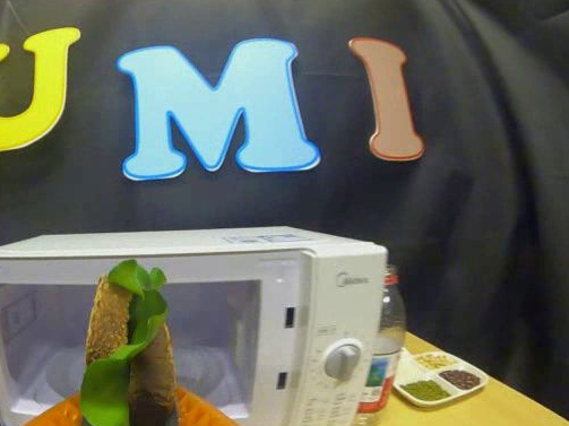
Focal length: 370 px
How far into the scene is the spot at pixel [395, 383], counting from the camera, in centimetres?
Estimated at 45.9 centimetres.
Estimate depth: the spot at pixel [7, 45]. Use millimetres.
548 millimetres or so.
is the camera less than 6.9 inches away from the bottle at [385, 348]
no
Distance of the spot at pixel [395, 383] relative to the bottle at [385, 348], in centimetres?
They're about 16.6 centimetres apart.
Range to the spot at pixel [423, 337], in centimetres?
The camera is 74.2 centimetres from the spot at pixel [423, 337].
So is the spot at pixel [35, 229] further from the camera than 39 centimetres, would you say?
yes
